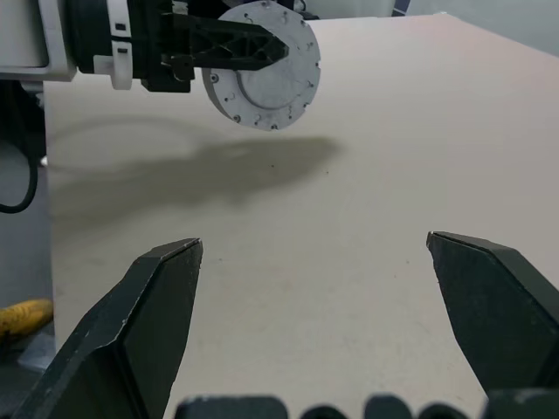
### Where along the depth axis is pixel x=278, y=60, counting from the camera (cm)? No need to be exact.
Its depth is about 24 centimetres.

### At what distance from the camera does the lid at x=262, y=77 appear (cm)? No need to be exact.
I'd estimate 24 centimetres.

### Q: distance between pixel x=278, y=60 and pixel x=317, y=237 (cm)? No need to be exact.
About 13 centimetres, straight-line.

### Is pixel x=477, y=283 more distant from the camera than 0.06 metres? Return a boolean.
True

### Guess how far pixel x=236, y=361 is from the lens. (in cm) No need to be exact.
About 17 centimetres from the camera.

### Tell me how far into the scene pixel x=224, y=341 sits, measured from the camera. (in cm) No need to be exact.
Somewhere near 18 centimetres.

